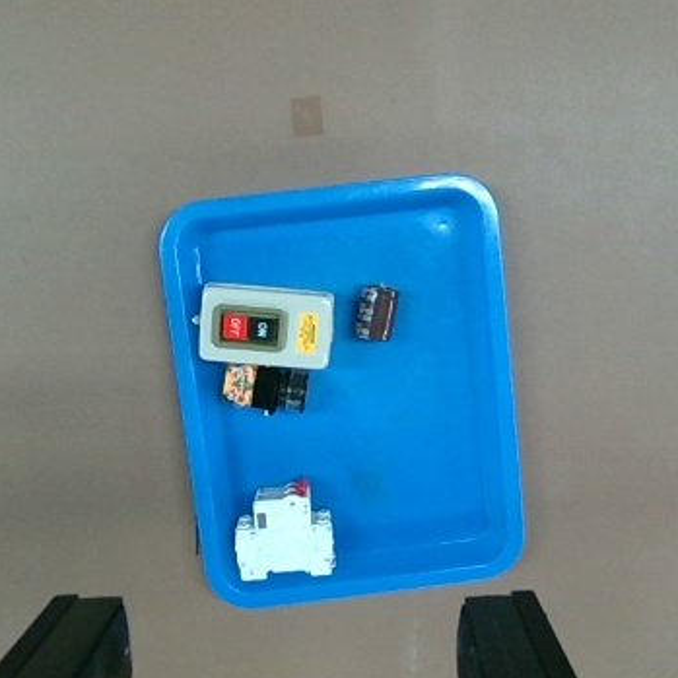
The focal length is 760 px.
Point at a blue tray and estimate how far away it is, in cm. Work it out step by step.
Pixel: (181, 247)
Edges: (324, 186), (368, 596)
Size in pixels = sqrt((368 - 324)^2 + (596 - 186)^2) = 412 px
Physical size: about 33.2 cm
Distance = focal length * physical size / size in pixels = 760 * 33.2 / 412 = 61.2 cm
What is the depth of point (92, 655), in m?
0.18
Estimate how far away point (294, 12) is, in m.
0.58
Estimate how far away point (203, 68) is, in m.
0.59
